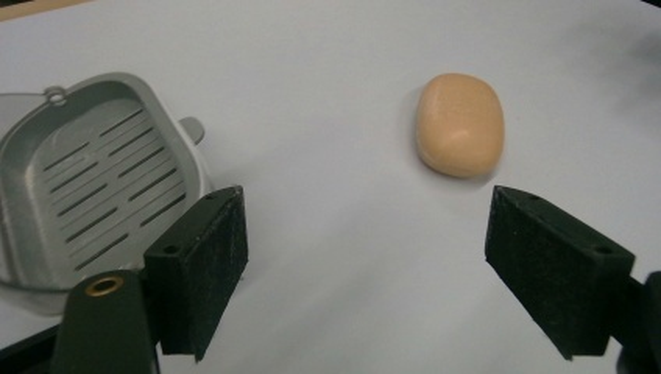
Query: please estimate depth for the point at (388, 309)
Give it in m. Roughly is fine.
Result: About 0.17 meters.
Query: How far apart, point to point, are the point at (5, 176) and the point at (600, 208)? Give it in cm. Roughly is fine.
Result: About 34 centimeters.
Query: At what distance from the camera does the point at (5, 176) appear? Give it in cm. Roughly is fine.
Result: About 17 centimeters.
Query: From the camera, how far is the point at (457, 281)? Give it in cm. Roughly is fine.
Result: About 18 centimeters.
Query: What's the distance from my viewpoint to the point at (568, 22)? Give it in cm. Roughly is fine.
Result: About 35 centimeters.
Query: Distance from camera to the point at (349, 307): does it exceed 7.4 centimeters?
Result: Yep.
